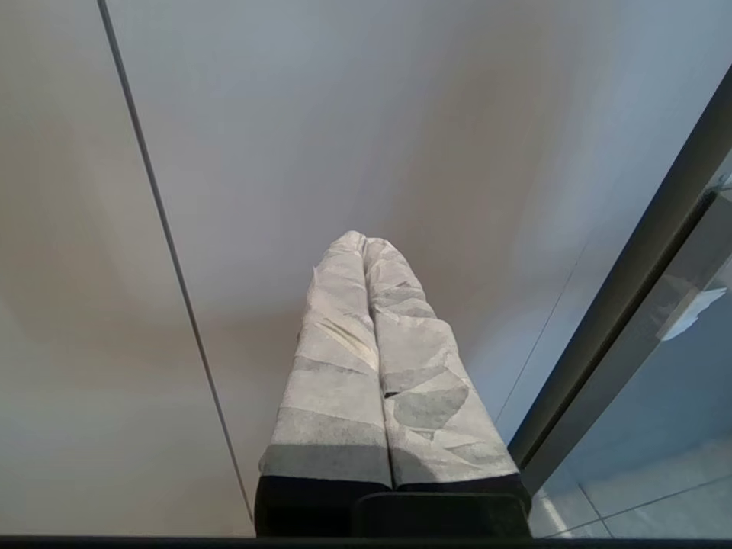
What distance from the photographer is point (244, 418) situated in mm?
634

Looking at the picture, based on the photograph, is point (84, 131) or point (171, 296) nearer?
point (84, 131)

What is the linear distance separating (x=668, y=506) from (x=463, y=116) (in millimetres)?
1065

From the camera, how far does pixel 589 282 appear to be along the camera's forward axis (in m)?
0.70

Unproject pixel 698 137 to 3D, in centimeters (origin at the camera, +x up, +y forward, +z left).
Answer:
(14.6, 56.3, -35.2)

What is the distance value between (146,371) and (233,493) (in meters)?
0.38

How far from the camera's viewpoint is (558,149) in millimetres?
498

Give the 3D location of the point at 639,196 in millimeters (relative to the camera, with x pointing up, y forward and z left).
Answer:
(90, 600, -312)

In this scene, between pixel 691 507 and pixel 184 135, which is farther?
pixel 691 507

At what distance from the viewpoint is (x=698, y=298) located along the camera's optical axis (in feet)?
1.98

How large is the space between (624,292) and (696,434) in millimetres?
610

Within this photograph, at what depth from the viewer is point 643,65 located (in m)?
0.47

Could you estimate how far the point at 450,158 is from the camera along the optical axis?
453 millimetres

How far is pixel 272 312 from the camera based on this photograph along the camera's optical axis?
508 millimetres

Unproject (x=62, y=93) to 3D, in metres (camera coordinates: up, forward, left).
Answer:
(0.115, 0.296, 0.192)

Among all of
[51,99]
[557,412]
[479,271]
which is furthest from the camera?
[557,412]

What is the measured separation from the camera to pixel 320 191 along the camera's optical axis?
1.393 feet

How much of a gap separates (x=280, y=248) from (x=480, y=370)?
43.4 cm

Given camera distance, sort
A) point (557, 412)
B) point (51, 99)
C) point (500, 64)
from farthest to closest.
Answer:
1. point (557, 412)
2. point (500, 64)
3. point (51, 99)

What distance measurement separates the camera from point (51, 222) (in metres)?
0.35

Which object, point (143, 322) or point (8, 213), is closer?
point (8, 213)

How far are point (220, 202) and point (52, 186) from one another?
0.12 meters

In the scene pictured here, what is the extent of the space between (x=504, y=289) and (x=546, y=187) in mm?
151
